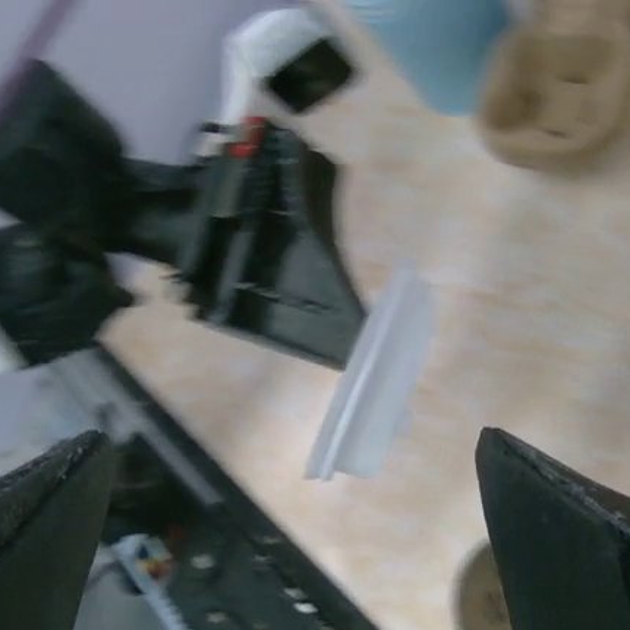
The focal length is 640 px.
**Question:** Verify: TCP axis passes within 1.9 cm of the white lid @ (368,409).
**Answer:** No.

**Question:** how far forward must the claw go to be level with the white lid @ (368,409)
Use centimeters.
**Answer:** 3.6

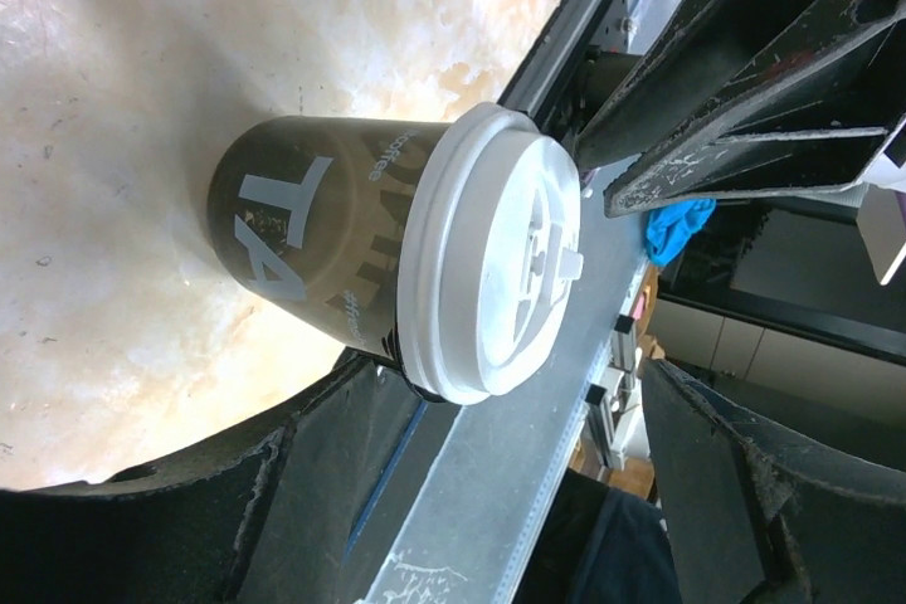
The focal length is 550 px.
**Question:** how far forward must the claw go to be level with the white lid @ (492,263)
Use centimeters.
**Answer:** 1.1

